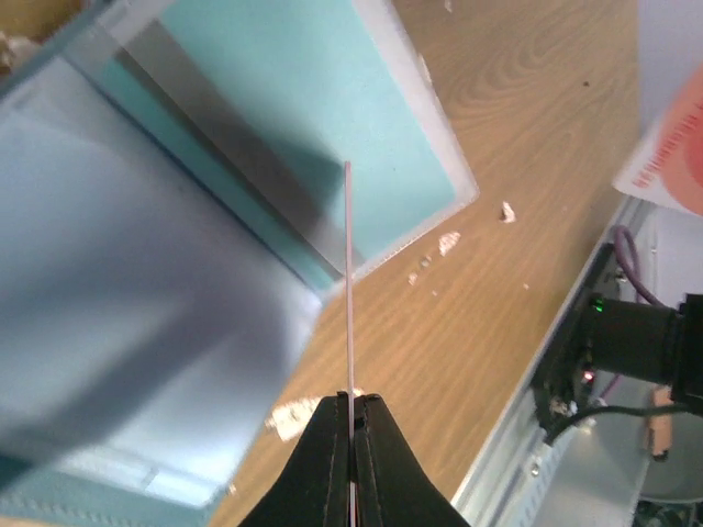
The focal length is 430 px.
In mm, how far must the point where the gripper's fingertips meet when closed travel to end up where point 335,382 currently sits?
71

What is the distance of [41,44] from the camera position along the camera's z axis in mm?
90

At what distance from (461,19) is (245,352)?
183mm

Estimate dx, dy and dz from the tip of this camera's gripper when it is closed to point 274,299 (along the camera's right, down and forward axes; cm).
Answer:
(-2.3, -2.5, 3.1)

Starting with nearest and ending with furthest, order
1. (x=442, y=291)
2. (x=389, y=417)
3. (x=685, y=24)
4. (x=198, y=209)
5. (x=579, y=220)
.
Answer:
(x=389, y=417)
(x=198, y=209)
(x=442, y=291)
(x=579, y=220)
(x=685, y=24)

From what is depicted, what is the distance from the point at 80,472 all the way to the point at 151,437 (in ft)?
0.05

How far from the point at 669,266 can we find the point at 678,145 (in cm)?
63.4

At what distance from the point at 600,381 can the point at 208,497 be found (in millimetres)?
423

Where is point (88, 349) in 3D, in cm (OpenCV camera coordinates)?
(-5.6, 1.7, 9.1)

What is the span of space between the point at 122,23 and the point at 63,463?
9.5 cm

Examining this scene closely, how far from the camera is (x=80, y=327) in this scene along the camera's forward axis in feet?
0.29

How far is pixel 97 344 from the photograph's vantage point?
0.09 m

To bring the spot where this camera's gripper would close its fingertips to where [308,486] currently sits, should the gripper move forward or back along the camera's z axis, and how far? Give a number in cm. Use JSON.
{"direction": "back", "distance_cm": 3.6}

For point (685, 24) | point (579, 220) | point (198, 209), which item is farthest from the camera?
point (685, 24)

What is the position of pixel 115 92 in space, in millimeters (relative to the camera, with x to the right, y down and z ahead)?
(-49, -37, 90)

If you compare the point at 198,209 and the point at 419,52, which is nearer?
the point at 198,209

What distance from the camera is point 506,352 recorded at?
27.9 centimetres

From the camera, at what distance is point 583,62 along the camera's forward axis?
1.074 ft

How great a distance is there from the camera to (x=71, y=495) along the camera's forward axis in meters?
0.10

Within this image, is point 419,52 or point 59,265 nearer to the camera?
point 59,265

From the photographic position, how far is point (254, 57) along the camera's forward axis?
9.9cm

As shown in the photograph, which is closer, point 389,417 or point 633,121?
point 389,417

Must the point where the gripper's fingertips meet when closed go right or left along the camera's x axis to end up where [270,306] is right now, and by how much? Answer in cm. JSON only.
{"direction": "left", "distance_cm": 2.4}

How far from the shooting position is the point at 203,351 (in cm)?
11.1

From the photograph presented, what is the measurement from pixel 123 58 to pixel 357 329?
0.388ft

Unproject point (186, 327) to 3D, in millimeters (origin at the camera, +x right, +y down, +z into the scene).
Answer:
(-41, 15, 106)

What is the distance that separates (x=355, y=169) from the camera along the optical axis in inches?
4.70
